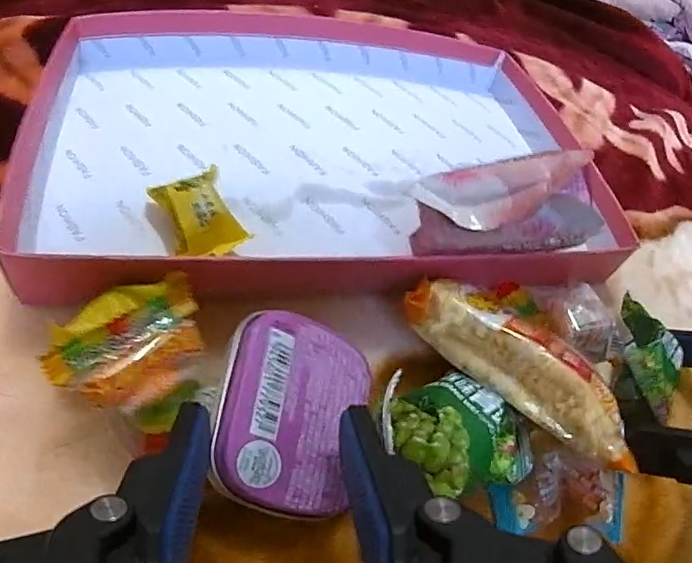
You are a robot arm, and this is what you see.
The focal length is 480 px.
[request] At what distance from the camera does point 470,399 appear?
[A] 5.6 in [B] 2.8 in [C] 22.4 in [D] 11.2 in
[reply] [A] 5.6 in
[request] Determine whether point 84,461 is positioned at a distance of less than 3 in from the camera.
[A] No [B] Yes
[reply] [A] No
[request] camera to point 52,485 distance pls
[A] 4.6 in [B] 6.6 in [C] 9.3 in
[reply] [A] 4.6 in
[request] Depth estimate for point 378,167, please.
[A] 13.1 in [B] 9.2 in [C] 18.5 in [D] 26.3 in
[reply] [B] 9.2 in
[request] Calculate the distance from point 342,200 to point 589,553.
[A] 4.6 in [B] 6.9 in
[reply] [B] 6.9 in
[request] For this image, determine the depth of point 100,286.
[A] 5.7 in [B] 3.2 in
[reply] [A] 5.7 in
[request] From this vantage point, how far off is point 589,553?
[A] 2.6 in [B] 4.9 in
[reply] [A] 2.6 in
[request] Camera-to-point 342,200 range?
[A] 16.6 in [B] 32.8 in [C] 8.4 in
[reply] [C] 8.4 in
